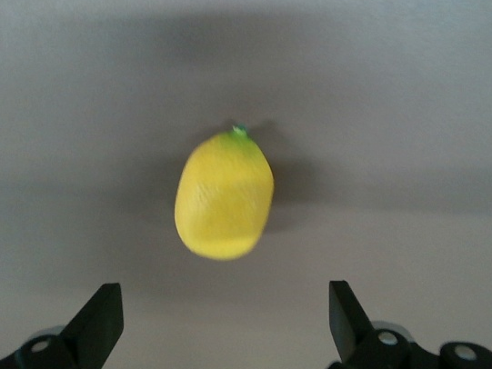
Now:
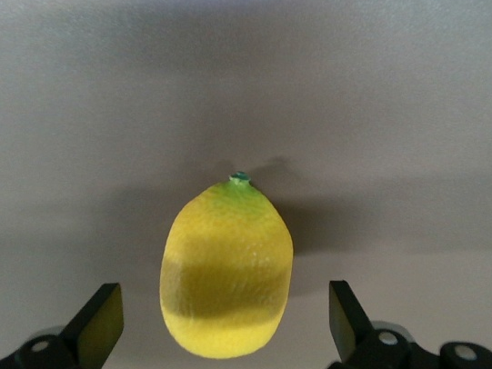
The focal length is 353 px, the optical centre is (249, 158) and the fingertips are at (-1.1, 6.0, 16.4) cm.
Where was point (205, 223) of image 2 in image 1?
[214, 155]
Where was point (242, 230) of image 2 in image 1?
[239, 163]
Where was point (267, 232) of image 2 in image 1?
[257, 166]
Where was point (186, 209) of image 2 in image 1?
[198, 148]
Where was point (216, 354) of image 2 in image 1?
[214, 256]
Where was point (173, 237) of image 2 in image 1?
[189, 165]
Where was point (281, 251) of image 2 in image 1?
[266, 180]
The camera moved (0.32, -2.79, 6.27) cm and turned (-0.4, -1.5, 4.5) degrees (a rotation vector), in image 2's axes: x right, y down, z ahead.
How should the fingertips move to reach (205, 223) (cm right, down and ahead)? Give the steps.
In image 1: (214, 155)
Lens distortion: small
With the camera's turn undone = (214, 155) rotated by (0.4, 1.5, -4.5) degrees = (223, 155)
Shift in y = 155 - 223 = -68 px
Pixels from centre = 155 - 158 = -3 px
Depth = (focal length · move down - pixels from centre · move ahead) / shift = (353 · (-2.79) - (-3) · 6.27) / (-68) = (-984.87 - (-18.81)) / (-68) = -966.06 / (-68) = 14.2 cm
Right of the camera = (x - centre x) · depth / focal length = (205 - 249) · 14.2 / 353 = -1.8 cm
Down from the camera = (y - centre y) · depth / focal length = (223 - 158) · 14.2 / 353 = 2.6 cm
Offset = (right, down, depth) - fingertips = (-1.8, 2.6, 14.2) - (-1.1, 6.0, 16.4) = (-0.7, -3.4, -2.2) cm
Between the fingers? no
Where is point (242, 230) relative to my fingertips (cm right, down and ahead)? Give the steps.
In image 1: (239, 163)
Lens distortion: small
With the camera's turn undone = (239, 163) rotated by (0.4, 1.5, -4.5) degrees = (249, 161)
Shift in y = 161 - 230 = -69 px
Pixels from centre = 161 - 158 = 3 px
Depth = (focal length · move down - pixels from centre · move ahead) / shift = (353 · (-2.79) - 3 · 6.27) / (-69) = (-984.87 - 18.81) / (-69) = -1003.68 / (-69) = 14.5 cm
Right of the camera = (x - centre x) · depth / focal length = (242 - 249) · 14.5 / 353 = -0.3 cm
Down from the camera = (y - centre y) · depth / focal length = (230 - 158) · 14.5 / 353 = 3.0 cm
Offset = (right, down, depth) - fingertips = (-0.3, 3.0, 14.5) - (-1.1, 6.0, 16.4) = (0.8, -3.0, -1.9) cm
Between the fingers? no
